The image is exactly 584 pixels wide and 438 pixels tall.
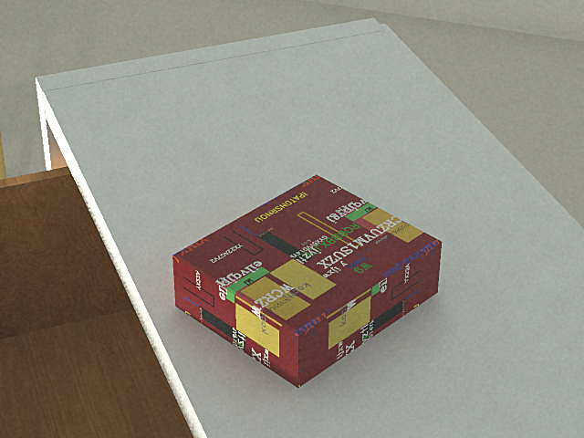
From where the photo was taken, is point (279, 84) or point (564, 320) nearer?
point (564, 320)

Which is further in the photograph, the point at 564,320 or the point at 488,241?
the point at 488,241

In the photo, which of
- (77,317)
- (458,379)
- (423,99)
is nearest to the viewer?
(458,379)

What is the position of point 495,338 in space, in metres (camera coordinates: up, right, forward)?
(-0.049, 0.083, 0.551)

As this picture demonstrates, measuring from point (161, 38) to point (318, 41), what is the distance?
10.990 ft

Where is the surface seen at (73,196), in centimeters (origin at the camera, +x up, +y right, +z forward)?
(1.2, -11.9, 73.7)

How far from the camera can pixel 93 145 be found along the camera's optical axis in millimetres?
672

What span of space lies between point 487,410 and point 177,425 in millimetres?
241

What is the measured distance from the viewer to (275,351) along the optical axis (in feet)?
1.727

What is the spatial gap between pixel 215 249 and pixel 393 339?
0.081 metres

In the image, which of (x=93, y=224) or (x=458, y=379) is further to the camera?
(x=93, y=224)

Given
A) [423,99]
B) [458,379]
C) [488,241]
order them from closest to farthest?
[458,379], [488,241], [423,99]

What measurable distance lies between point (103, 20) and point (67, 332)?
3475 mm

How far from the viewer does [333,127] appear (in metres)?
0.687

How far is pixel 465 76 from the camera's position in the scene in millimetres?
3875

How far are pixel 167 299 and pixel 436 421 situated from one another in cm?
13.0

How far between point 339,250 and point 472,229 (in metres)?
0.088

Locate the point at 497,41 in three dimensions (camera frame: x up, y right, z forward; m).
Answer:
(0.530, 0.615, 4.050)

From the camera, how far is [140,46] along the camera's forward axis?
4015 millimetres

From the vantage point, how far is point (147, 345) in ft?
2.517

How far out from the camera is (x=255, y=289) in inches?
20.93

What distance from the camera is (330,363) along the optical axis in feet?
1.757

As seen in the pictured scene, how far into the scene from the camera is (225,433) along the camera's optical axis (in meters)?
0.506
